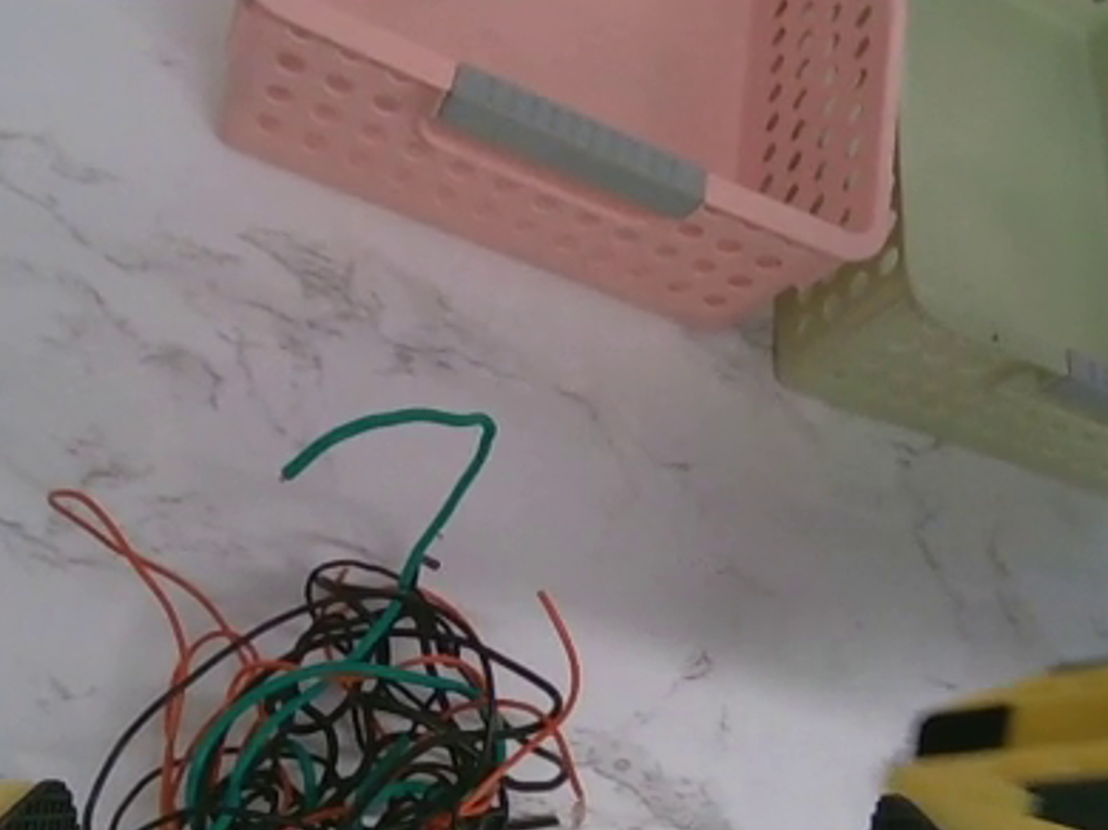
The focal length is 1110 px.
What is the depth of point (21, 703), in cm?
28.7
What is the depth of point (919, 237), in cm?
47.1
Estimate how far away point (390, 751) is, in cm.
28.6
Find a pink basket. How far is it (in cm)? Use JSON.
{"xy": [598, 49], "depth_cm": 43.2}
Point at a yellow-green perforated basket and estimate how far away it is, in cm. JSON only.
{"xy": [1098, 294], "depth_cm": 50.3}
